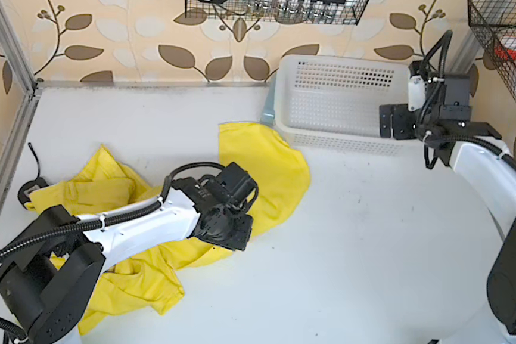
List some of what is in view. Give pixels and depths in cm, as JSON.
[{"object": "red capped item in basket", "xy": [512, 47], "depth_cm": 82.1}]
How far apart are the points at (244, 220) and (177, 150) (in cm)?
36.1
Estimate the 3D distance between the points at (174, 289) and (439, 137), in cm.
55.2
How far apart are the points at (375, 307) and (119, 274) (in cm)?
50.0
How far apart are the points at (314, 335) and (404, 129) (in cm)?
42.5
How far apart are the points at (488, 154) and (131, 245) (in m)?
0.487
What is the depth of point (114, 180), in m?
0.983
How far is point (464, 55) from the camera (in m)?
1.160
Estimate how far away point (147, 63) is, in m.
1.215
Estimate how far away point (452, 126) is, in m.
0.660
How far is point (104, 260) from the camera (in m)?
0.464
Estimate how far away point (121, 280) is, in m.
0.819
